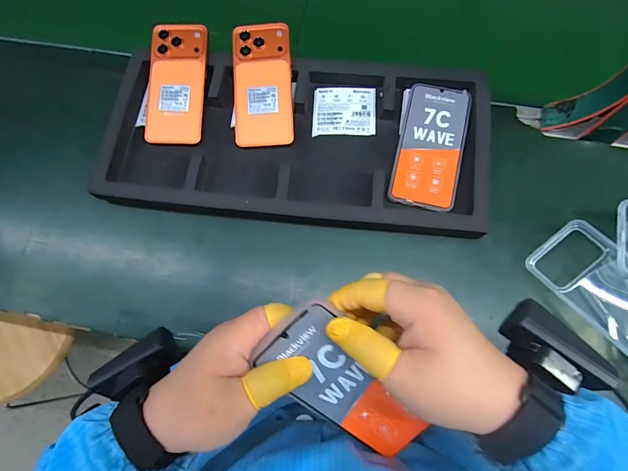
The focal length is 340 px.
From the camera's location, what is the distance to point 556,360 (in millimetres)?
229

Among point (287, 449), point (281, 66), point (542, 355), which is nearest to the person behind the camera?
point (542, 355)

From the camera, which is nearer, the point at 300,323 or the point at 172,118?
the point at 300,323

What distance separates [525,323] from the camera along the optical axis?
9.61 inches

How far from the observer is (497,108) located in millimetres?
464

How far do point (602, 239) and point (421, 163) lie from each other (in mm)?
215

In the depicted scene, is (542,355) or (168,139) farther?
(168,139)

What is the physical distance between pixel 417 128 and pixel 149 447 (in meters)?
0.428

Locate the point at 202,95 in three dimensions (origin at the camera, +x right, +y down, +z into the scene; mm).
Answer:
(-150, -189, 463)

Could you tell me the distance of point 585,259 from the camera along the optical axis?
15.54 inches

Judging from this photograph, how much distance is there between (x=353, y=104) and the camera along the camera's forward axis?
0.466 metres

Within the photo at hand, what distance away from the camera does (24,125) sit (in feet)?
2.021

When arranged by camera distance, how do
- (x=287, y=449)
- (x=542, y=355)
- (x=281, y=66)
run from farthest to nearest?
(x=281, y=66) > (x=287, y=449) > (x=542, y=355)

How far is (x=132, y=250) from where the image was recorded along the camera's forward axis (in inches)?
17.10

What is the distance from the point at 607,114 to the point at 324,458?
480mm

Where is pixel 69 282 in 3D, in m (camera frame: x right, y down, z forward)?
(-0.312, 0.060, 0.439)

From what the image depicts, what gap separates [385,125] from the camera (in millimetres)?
454

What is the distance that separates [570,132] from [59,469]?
0.628 metres

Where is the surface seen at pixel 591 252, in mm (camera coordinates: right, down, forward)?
(315, 19, 392)

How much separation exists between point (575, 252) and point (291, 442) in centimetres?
37.4

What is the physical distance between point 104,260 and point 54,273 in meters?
0.073

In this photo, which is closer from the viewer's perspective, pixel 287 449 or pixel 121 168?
pixel 287 449

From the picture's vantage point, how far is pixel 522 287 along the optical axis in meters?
0.407
